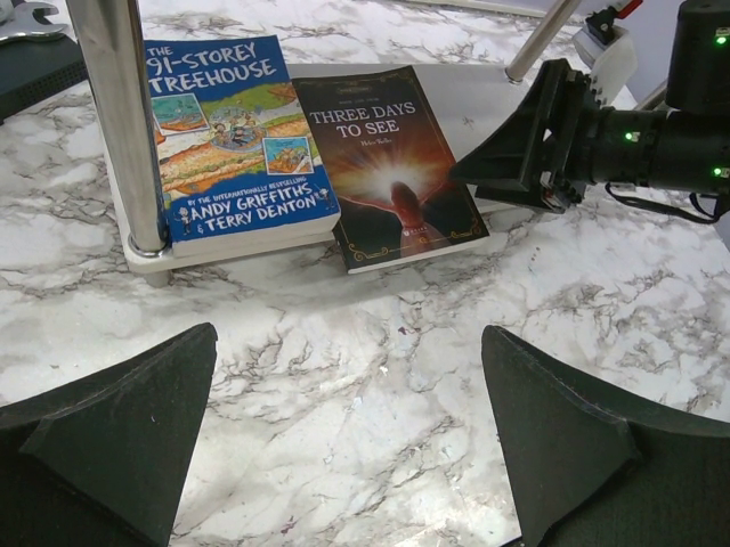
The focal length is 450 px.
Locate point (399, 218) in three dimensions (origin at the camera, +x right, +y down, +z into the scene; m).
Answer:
(0.028, -0.055, 0.408)

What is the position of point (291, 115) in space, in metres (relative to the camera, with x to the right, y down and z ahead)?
(-0.068, -0.144, 0.393)

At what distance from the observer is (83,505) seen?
8.0 cm

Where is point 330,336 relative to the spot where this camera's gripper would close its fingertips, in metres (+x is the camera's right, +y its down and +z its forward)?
(-0.030, 0.035, 0.272)

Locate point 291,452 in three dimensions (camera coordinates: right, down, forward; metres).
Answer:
(-0.064, 0.144, 0.369)

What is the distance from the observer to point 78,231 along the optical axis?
0.385 meters

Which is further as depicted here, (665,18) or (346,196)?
(665,18)

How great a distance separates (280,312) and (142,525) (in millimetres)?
318

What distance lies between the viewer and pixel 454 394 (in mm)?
438

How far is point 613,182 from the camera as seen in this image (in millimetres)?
353

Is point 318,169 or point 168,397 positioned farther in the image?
point 318,169

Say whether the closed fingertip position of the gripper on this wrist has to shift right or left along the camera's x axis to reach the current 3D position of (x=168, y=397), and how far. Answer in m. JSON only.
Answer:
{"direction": "left", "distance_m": 0.044}

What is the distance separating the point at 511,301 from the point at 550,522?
1.420 ft

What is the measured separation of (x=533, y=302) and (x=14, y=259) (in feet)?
1.666

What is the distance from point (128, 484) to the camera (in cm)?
9.5

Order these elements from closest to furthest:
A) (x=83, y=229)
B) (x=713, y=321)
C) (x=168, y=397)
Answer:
(x=168, y=397) < (x=83, y=229) < (x=713, y=321)

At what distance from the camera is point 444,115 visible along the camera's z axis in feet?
1.651

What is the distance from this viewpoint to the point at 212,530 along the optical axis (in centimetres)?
32.9

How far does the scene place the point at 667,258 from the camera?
63.4 cm

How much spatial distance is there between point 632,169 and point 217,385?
1.204ft

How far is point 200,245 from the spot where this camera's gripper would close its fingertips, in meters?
0.219

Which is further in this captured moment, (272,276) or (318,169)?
(272,276)

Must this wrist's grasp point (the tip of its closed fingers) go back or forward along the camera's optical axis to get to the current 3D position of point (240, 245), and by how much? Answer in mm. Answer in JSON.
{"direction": "forward", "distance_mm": 202}

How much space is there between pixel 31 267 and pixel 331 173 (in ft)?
0.856

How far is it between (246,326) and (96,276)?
0.434 ft

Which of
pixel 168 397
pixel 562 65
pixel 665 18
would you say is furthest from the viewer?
pixel 665 18

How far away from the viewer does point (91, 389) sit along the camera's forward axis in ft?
0.296
